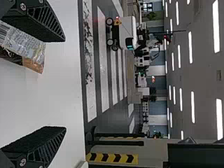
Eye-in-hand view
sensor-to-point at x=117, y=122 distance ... 4.6 m
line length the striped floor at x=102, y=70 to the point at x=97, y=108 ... 0.9 m
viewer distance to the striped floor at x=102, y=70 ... 3.4 m
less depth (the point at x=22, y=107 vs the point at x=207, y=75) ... the point at x=22, y=107
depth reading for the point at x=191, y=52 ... 5.8 m
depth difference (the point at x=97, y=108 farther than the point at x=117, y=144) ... 0.7 m
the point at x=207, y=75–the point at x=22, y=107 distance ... 5.0 m
